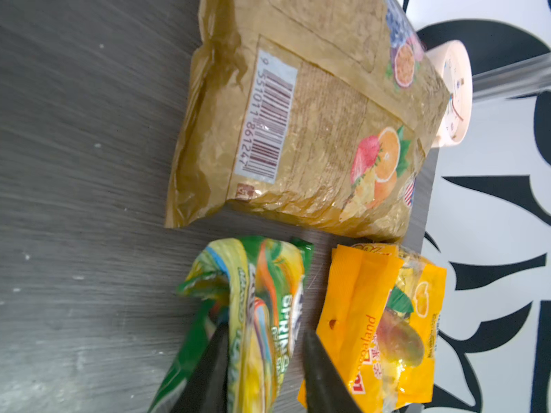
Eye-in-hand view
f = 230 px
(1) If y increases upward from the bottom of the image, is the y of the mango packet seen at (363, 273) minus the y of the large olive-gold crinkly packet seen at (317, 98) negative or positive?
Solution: negative
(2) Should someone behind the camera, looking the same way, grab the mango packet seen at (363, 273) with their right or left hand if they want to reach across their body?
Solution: left
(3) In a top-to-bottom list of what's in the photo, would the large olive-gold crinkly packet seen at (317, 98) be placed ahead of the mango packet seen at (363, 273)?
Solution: yes
